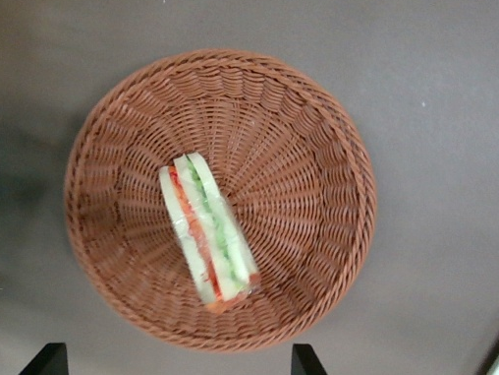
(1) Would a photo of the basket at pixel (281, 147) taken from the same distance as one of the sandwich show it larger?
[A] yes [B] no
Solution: [A] yes
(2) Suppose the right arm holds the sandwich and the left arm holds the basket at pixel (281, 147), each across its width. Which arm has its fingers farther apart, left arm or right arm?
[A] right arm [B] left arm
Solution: [B] left arm
